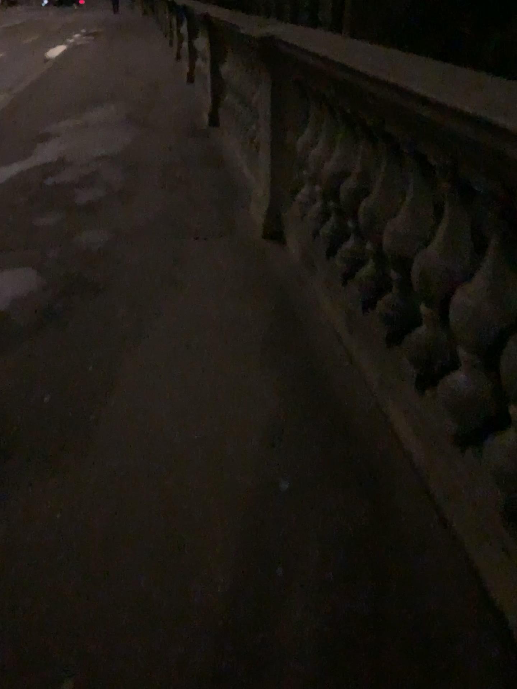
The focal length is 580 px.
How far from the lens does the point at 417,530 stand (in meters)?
1.59

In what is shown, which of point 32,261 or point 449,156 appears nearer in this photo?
point 449,156

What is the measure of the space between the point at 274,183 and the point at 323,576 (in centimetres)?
239

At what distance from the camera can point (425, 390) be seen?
174 centimetres

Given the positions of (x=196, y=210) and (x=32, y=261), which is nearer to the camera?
(x=32, y=261)

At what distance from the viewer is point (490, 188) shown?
138 cm

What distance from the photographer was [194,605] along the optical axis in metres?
1.40

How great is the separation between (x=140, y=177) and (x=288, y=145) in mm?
1814

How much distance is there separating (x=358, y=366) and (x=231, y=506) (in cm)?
82

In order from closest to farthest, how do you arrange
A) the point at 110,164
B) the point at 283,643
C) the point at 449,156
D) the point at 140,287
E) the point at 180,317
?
1. the point at 283,643
2. the point at 449,156
3. the point at 180,317
4. the point at 140,287
5. the point at 110,164

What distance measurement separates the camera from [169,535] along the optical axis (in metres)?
1.58

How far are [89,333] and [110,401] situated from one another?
528 millimetres

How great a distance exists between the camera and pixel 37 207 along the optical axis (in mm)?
4023

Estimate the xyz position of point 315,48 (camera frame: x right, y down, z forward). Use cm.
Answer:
(23, -115, 230)

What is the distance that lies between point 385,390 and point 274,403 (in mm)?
395

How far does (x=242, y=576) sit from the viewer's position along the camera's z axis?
1.47 meters

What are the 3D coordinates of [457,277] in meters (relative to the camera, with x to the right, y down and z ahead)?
(0.57, -0.17, 1.65)

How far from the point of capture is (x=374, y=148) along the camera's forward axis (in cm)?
218

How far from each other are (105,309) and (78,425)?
85cm

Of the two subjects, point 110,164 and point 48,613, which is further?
point 110,164

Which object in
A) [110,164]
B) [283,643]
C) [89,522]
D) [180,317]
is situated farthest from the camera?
[110,164]

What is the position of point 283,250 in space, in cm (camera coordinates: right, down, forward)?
(14, -50, 330)

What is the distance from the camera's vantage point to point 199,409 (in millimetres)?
2055
